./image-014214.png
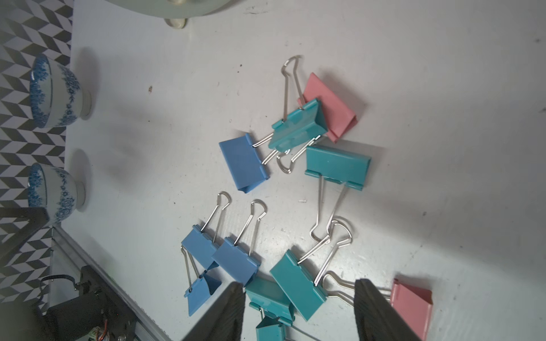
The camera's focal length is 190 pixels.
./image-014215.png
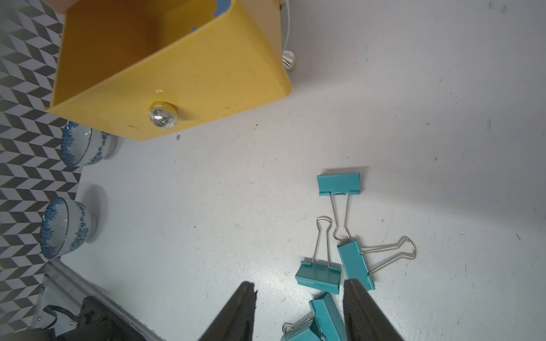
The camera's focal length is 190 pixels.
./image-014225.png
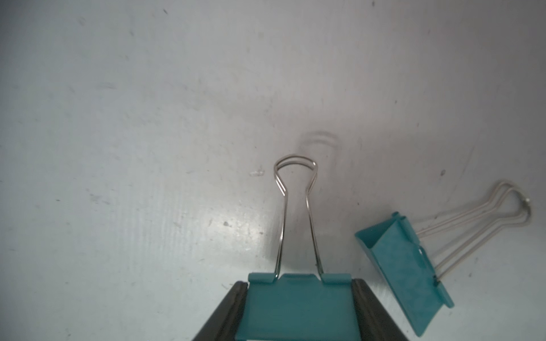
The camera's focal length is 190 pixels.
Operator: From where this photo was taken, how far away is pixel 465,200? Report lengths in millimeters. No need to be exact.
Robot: Approximately 94 millimetres.
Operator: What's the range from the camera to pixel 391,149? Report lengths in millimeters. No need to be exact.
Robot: Pixel 391,149 sits about 94 millimetres away.
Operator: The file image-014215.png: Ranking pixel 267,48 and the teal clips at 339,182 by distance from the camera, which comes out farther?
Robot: The teal clips at 339,182.
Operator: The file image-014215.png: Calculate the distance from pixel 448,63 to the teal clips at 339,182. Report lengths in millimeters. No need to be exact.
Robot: 167 millimetres
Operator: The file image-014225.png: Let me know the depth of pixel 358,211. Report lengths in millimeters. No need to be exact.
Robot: About 101 millimetres from the camera.
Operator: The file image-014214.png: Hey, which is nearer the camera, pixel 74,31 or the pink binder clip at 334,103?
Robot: Should be the pink binder clip at 334,103.
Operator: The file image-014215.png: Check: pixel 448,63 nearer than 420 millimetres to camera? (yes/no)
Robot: Yes.
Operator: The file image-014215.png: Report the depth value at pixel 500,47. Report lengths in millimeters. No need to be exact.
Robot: The camera is 194 millimetres from pixel 500,47.
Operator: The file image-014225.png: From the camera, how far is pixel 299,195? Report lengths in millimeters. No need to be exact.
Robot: It's about 103 millimetres away.
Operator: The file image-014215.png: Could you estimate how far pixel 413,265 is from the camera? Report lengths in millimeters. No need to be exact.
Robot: It's about 196 millimetres away.
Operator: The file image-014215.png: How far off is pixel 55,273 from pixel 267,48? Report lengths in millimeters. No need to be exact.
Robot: Best guess: 643 millimetres.
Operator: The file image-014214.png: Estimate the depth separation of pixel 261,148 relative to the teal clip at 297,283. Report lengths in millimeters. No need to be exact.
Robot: by 29 millimetres
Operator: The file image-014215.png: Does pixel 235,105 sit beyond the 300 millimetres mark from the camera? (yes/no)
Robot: No.
